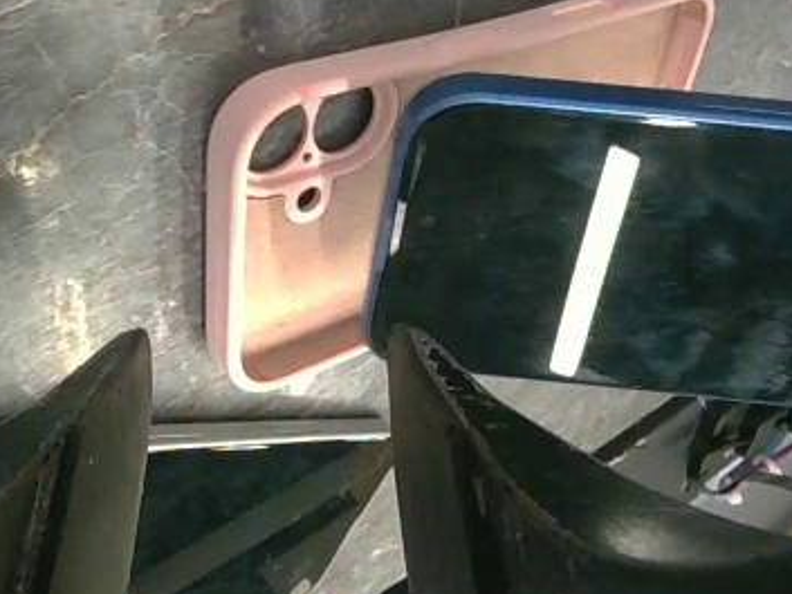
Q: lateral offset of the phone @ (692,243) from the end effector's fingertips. Right 7.7 centimetres.
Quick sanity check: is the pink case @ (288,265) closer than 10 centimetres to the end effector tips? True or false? True.
